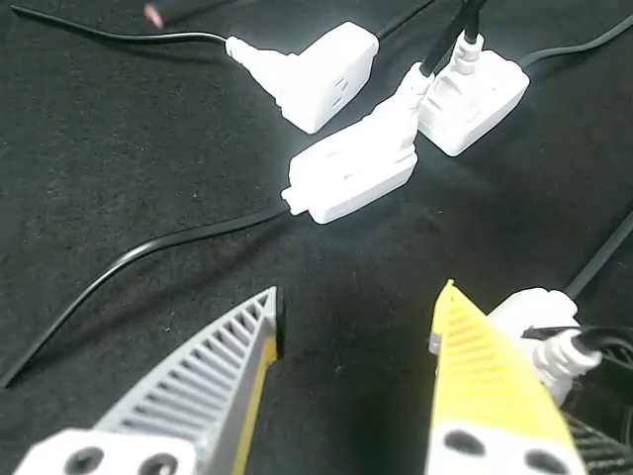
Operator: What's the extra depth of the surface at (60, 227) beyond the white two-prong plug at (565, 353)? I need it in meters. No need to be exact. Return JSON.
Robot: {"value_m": 0.07}
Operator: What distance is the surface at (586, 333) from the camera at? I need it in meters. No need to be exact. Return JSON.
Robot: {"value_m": 0.12}
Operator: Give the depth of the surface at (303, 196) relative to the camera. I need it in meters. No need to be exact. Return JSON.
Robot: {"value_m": 0.19}
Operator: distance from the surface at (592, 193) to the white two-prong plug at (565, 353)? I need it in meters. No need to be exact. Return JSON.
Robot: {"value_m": 0.12}
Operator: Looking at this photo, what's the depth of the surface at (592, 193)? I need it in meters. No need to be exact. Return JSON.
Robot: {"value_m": 0.21}
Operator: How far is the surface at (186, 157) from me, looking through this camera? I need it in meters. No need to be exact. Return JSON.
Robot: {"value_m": 0.21}
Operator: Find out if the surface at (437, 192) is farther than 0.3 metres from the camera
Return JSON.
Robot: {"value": false}
